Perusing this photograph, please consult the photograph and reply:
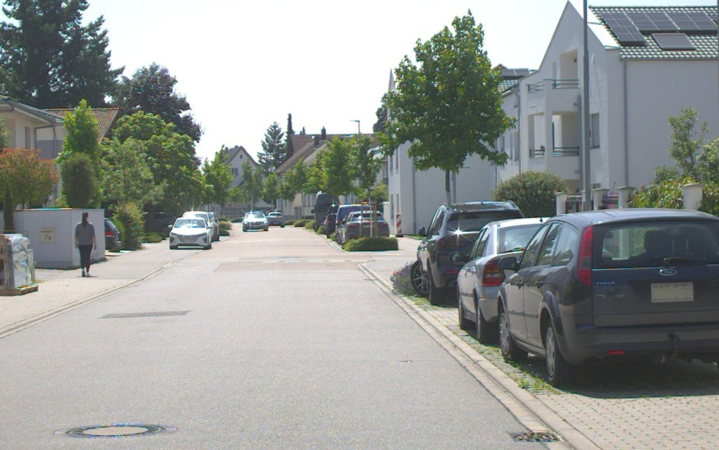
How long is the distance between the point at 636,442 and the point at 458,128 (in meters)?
23.0

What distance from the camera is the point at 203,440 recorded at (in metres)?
12.6

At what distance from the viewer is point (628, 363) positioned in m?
14.5

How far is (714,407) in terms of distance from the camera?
1432cm

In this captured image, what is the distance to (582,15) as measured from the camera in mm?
77420

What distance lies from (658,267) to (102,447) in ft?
20.7

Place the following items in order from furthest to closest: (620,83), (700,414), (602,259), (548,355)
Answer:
(620,83) > (548,355) > (602,259) > (700,414)

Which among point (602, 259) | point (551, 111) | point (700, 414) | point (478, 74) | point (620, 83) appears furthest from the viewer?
point (551, 111)

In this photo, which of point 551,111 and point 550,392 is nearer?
point 550,392

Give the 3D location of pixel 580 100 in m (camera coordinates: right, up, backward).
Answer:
(9.30, 5.21, -75.52)

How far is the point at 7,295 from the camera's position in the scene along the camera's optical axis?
36001mm

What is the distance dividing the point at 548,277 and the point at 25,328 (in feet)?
40.9

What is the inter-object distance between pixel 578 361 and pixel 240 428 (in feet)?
10.3

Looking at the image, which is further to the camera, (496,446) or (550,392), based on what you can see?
(550,392)

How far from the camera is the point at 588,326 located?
1473cm

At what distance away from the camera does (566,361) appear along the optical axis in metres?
15.2

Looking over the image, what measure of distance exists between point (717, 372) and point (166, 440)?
5.11m

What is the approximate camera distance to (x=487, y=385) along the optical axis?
55.5 feet

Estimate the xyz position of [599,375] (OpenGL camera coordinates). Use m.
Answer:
(2.05, -1.27, -15.31)

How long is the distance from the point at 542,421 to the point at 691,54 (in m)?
60.4

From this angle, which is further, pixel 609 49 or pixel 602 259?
pixel 609 49

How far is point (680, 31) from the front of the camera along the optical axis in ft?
245

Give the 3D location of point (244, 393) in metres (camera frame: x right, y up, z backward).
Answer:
(-1.03, -1.49, -15.99)
